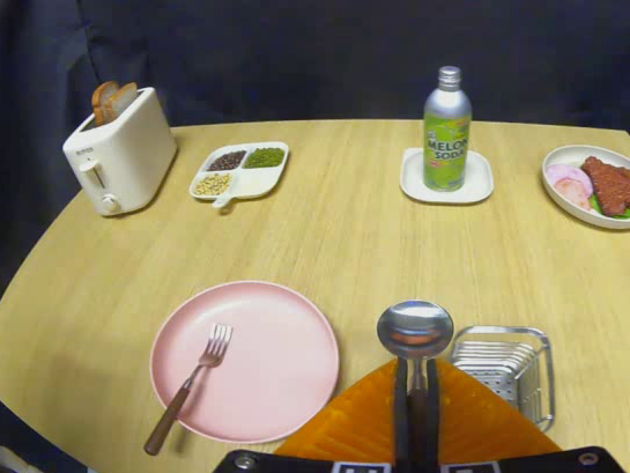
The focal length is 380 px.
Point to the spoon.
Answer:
(416, 330)

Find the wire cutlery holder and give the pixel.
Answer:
(510, 370)

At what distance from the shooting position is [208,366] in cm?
36.8

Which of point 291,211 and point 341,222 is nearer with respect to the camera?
point 341,222

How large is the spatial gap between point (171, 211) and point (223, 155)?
15.5 cm

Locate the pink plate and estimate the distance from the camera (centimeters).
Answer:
(268, 356), 36.9 centimeters

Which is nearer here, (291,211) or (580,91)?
(291,211)

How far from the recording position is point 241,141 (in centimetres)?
73.7

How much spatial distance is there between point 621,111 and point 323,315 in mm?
789

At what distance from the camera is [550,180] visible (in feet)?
1.51

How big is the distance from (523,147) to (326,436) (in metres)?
0.65

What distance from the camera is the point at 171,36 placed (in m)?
0.77

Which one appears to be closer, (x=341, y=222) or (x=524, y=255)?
(x=524, y=255)

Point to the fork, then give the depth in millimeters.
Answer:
(192,383), 334 millimeters

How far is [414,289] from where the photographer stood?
1.329 ft

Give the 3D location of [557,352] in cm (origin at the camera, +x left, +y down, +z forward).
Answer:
(-22.8, 13.9, 30.1)

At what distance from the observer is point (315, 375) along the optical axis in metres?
0.34

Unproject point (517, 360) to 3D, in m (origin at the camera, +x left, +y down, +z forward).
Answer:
(-0.164, 0.127, 0.275)

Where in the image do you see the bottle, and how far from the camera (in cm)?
[446,135], 44.1 cm

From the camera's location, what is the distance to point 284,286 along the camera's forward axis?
0.44 m

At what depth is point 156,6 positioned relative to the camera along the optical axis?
2.325 feet

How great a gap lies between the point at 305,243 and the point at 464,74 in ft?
1.68
